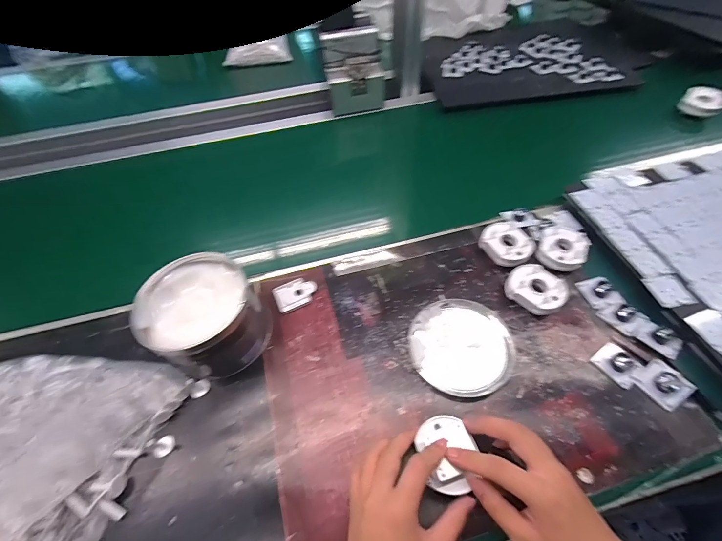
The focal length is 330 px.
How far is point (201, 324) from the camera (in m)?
0.370
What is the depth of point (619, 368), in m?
0.396
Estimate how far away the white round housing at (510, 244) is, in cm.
50.4
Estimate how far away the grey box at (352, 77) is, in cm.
74.0
